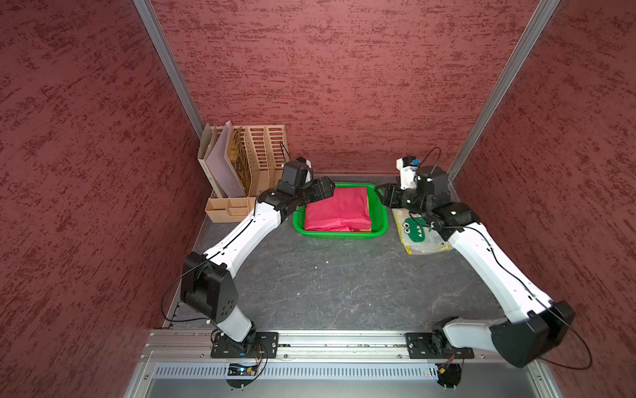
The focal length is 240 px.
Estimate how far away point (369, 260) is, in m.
0.941
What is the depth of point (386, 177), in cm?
122.5
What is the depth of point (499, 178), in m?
0.936
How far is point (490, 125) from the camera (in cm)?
98.3
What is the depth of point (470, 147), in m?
1.101
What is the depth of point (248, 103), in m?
0.968
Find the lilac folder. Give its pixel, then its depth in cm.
(228, 184), 97.6 cm
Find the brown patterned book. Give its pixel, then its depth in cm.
(238, 156), 103.2 cm
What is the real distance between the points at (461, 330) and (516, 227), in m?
0.476
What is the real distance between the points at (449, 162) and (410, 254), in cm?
55.5
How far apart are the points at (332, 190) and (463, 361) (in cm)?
64.8
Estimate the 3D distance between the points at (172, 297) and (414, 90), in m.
1.200
